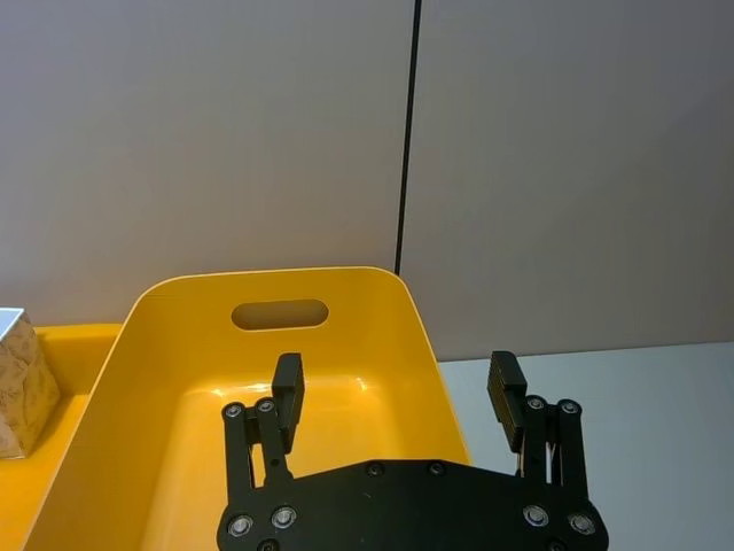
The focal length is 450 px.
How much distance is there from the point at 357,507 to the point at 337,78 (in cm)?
25.3

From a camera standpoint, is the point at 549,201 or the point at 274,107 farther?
the point at 549,201

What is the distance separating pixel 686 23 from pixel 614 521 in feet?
1.131

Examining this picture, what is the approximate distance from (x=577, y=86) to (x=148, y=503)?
0.410 metres

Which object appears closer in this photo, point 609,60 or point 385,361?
point 609,60

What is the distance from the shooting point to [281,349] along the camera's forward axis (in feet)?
1.312

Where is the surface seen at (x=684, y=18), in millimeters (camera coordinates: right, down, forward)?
(200, -163, 284)

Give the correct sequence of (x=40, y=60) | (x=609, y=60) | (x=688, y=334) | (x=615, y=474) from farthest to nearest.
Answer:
(x=688, y=334) → (x=615, y=474) → (x=609, y=60) → (x=40, y=60)

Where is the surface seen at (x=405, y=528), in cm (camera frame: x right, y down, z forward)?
(0.9, 6.0, 10.7)

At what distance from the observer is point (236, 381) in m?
0.407

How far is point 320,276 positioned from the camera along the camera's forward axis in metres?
0.367

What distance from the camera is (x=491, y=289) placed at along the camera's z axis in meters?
0.402

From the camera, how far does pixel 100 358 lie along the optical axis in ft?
1.220

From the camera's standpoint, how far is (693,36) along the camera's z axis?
29.1 cm

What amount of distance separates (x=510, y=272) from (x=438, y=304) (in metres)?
0.069

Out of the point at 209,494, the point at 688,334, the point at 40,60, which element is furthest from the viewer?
the point at 688,334

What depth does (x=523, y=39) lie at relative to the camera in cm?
28.2

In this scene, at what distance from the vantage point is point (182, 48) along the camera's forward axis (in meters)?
0.266

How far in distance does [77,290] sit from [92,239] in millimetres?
53

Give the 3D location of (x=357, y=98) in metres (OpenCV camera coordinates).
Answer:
(-0.008, -0.116, 0.294)

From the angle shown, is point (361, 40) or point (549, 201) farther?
point (549, 201)

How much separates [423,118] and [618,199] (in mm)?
178

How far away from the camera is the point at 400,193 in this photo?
33.8 cm
